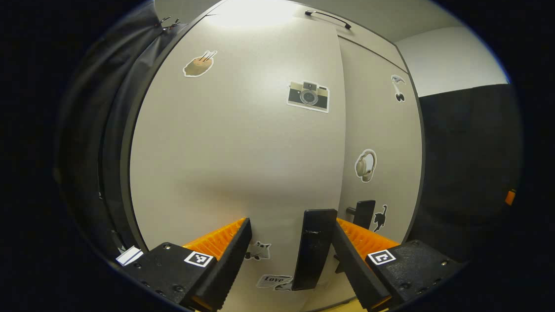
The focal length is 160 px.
<question>Give me the range from the camera to the headphone sticker at (366, 165). [meters]</question>
<answer>0.200</answer>
<question>Can you measure the surface at (176, 199) to the headphone sticker at (366, 165) (meters)?</question>
<answer>0.241</answer>
<question>Where along the depth axis is the surface at (267, 254), counting from the camera (meters)?</question>
<answer>0.137</answer>
